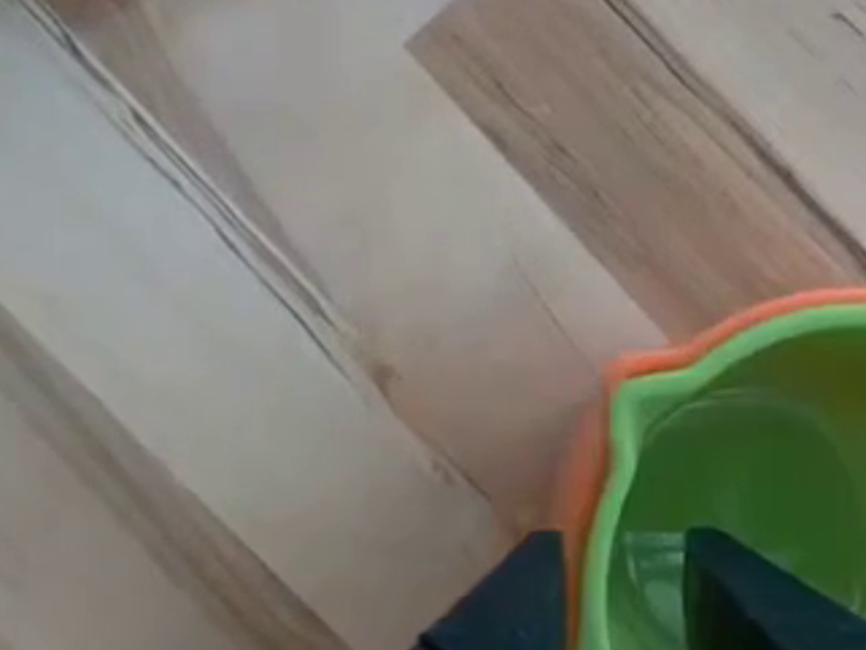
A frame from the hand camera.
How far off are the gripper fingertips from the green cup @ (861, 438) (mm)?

74 mm.

